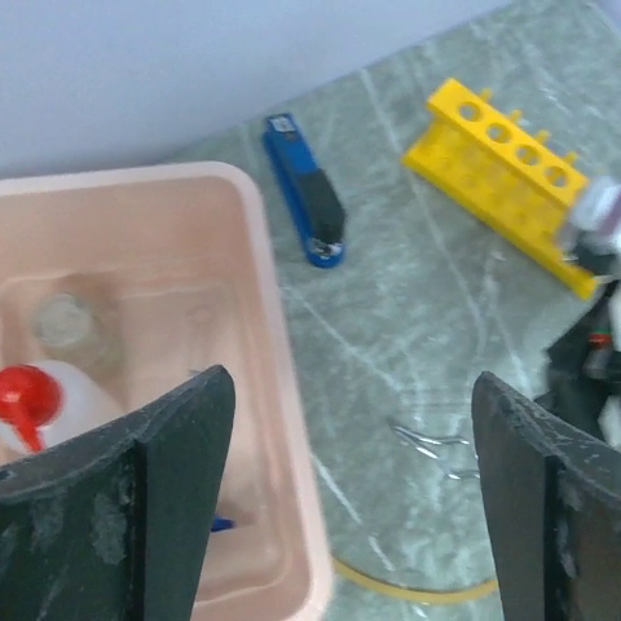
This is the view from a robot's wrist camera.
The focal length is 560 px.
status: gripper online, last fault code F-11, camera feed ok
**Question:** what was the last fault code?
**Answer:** it was F-11

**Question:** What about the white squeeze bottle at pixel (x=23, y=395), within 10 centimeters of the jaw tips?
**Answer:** no

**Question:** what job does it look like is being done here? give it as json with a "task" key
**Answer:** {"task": "probably moving or sorting items between the table and the pink bin"}

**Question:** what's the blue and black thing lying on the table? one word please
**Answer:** stapler

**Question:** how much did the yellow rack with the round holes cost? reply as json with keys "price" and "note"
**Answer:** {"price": null, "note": "can't tell the price from a photo"}

